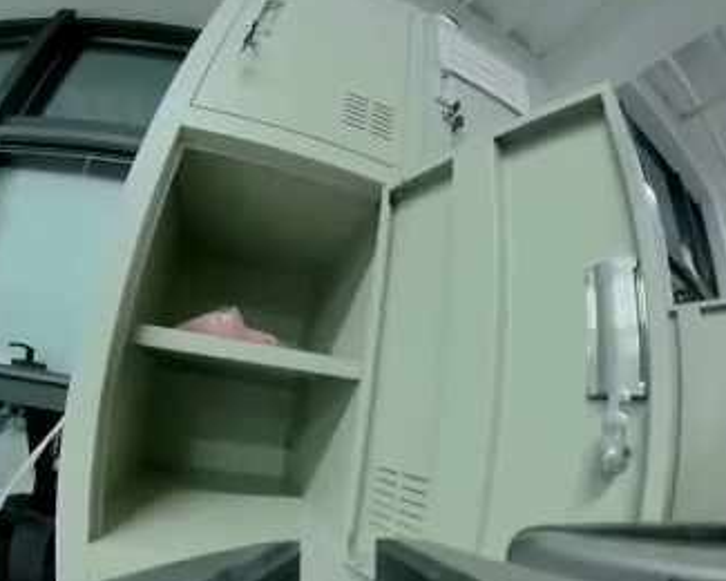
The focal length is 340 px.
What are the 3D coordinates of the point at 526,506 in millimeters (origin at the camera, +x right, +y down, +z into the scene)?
(112, 136, 182)

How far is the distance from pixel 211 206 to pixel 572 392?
0.521 metres

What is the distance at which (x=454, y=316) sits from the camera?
279 mm

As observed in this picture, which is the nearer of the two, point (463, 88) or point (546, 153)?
point (546, 153)

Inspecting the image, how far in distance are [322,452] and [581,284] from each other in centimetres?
38.5

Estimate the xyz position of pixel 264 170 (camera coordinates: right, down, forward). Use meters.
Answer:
(-0.113, -0.145, 0.396)

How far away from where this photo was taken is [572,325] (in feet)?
0.690

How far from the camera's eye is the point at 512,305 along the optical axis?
254mm

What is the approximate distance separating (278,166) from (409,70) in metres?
0.288

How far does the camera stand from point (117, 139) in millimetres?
942

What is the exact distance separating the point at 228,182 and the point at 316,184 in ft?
0.387

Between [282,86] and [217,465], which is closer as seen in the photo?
[282,86]

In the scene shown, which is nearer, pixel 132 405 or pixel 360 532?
pixel 360 532

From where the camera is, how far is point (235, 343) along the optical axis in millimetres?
338

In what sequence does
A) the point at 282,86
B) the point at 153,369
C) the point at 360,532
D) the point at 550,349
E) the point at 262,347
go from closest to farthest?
1. the point at 550,349
2. the point at 360,532
3. the point at 262,347
4. the point at 282,86
5. the point at 153,369

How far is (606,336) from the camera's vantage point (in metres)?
0.188

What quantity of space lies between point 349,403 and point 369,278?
16.5 centimetres

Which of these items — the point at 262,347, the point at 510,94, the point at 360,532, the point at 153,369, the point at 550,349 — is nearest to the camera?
the point at 550,349

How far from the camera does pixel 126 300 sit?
0.266m

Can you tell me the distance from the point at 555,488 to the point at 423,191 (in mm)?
312

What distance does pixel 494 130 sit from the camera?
308mm

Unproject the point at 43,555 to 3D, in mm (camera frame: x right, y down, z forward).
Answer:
(-630, 474, 353)

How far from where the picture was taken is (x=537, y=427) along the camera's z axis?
20.1cm
